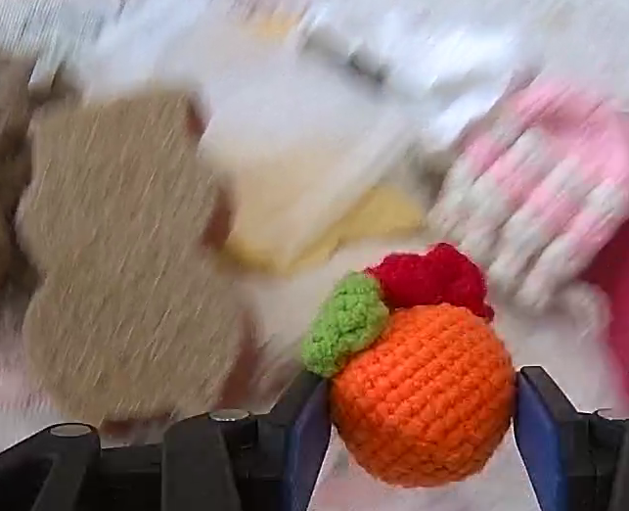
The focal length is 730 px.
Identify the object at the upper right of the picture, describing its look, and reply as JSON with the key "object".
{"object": "pink and white chunky knitted or woven item"}
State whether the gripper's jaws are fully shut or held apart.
Held apart
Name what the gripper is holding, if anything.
An orange crocheted ball with green and red pieces on top
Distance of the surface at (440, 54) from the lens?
373 millimetres
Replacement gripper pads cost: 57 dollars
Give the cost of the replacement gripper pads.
57 dollars
